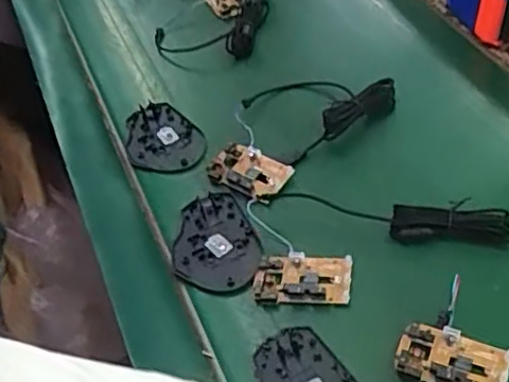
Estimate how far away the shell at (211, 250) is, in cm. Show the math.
Endpoints: (216, 192), (216, 295)
Actual span: about 8.9 cm
Span in the image = 295 - 192 = 103 px
Focal length: about 670 px
Distance from the camera = focal length * actual span / span in the image = 670 * 8.9 / 103 = 57.9 cm
